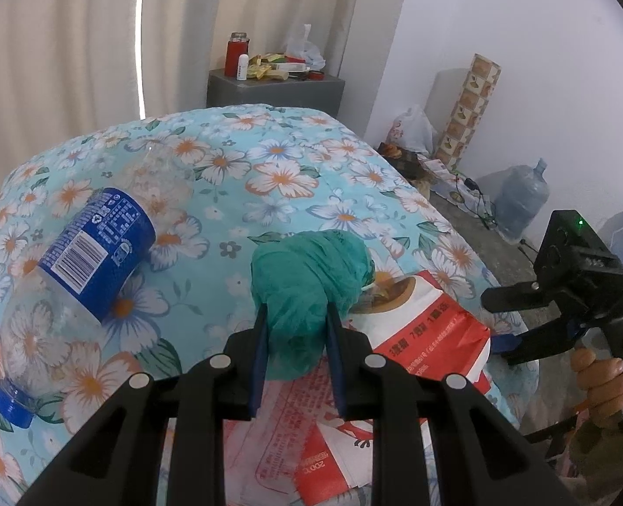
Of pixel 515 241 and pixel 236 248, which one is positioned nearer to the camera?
pixel 236 248

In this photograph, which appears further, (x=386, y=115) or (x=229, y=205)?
(x=386, y=115)

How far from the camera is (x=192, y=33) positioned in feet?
2.16

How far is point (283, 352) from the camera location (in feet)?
0.37

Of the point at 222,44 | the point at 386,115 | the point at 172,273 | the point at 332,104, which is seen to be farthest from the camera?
the point at 386,115

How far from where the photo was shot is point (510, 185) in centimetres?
118.4

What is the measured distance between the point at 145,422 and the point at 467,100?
1.61 meters

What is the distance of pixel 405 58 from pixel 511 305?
136.0 cm

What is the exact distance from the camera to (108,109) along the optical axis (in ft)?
2.22

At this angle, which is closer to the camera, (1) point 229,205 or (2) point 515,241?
(1) point 229,205

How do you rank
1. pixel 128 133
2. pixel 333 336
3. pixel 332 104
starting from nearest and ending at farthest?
pixel 333 336 < pixel 128 133 < pixel 332 104

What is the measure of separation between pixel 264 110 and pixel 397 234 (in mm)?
314

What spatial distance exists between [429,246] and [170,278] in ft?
0.83

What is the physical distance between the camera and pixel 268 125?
366 mm

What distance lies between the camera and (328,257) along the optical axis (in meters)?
0.13

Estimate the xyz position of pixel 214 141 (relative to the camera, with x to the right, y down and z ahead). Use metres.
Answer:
(-0.125, -0.145, 0.314)

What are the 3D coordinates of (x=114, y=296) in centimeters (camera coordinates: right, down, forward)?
(-13.1, 3.0, 14.3)

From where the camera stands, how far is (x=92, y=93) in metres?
0.59

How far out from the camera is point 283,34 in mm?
971

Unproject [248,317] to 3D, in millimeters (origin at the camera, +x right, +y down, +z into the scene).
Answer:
(-42, 44, 175)

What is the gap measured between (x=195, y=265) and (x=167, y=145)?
0.21 m

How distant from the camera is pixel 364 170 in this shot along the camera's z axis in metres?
0.35

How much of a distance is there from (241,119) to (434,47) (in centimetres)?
137.5
